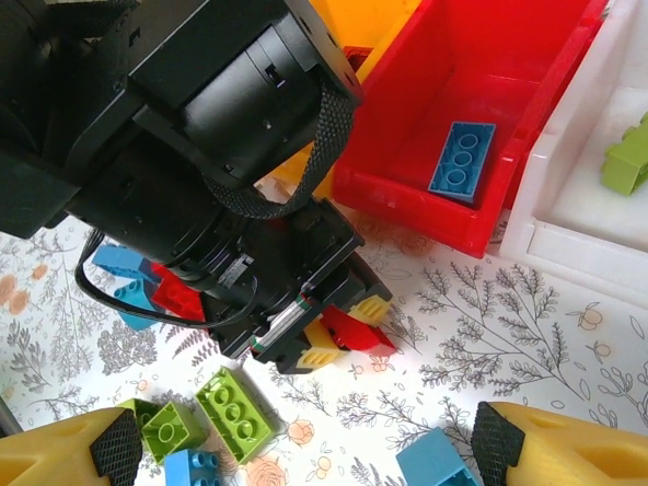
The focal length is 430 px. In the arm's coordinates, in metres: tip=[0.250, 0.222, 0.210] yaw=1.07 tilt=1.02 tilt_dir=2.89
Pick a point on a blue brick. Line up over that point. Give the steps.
Blue brick: pixel (462, 159)
Where the gripper would land: (420, 475)
Gap right in the image ≈ 0.061 m
Gap up in the image ≈ 0.205 m
Image right, in the arm's axes = (cos(yaw), sin(yaw)) = (cos(1.07), sin(1.07)) = (0.480, 0.877)
Image up, in the arm's axes = (-sin(yaw), cos(yaw)) = (-0.877, 0.480)
Move = gap right × image right + gap up × image up = 0.061 × (0.480, 0.877) + 0.205 × (-0.877, 0.480) = (-0.151, 0.152) m
Goal = tip + move = (0.250, 0.222) + (-0.151, 0.152) = (0.099, 0.374) m
Distance to move = √((-0.151)² + 0.152²) = 0.214 m
Lined up already (within 0.02 m)? 0.214 ≥ 0.02, so no
